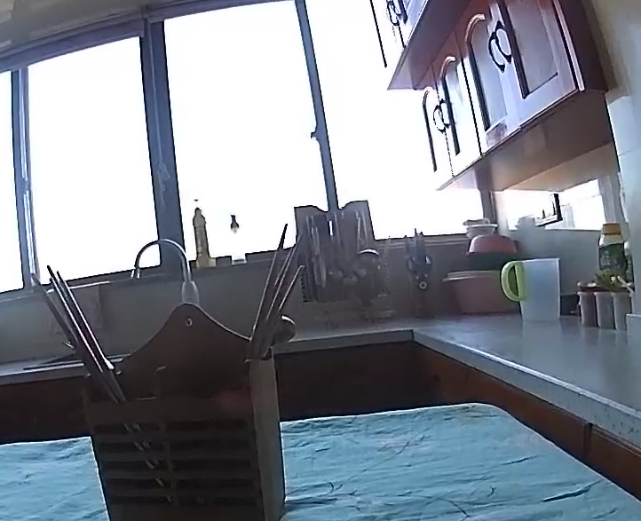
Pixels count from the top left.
Checking: how far is the point at (x=35, y=44) from my camera right now?
A: 2.2 metres
B: 1.0 metres
C: 0.5 metres
D: 4.7 metres
A

Checking: how far is the point at (x=243, y=318) from my camera right now?
A: 1.9 metres
B: 2.9 metres
C: 0.9 metres
D: 1.3 metres
A

Checking: how far is the point at (x=233, y=211) from my camera right now?
A: 2.2 metres
B: 1.5 metres
A

Checking: how far is the point at (x=262, y=272) from my camera right now?
A: 2.0 metres
B: 0.7 metres
C: 3.3 metres
D: 1.2 metres
A

Checking: how far is the point at (x=186, y=153) from my camera right now?
A: 3.4 metres
B: 2.2 metres
C: 5.1 metres
B

